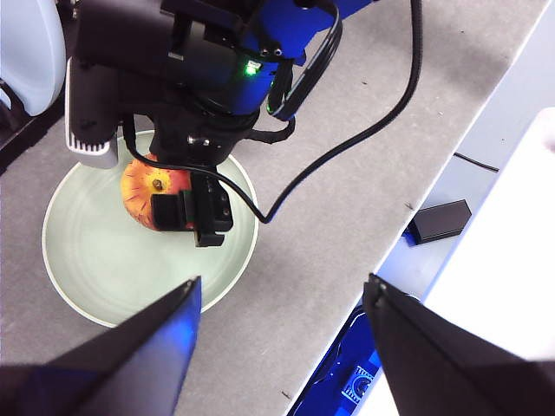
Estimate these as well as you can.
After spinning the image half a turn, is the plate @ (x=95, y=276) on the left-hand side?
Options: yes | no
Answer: no
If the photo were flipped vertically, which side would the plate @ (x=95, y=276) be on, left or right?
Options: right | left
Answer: left
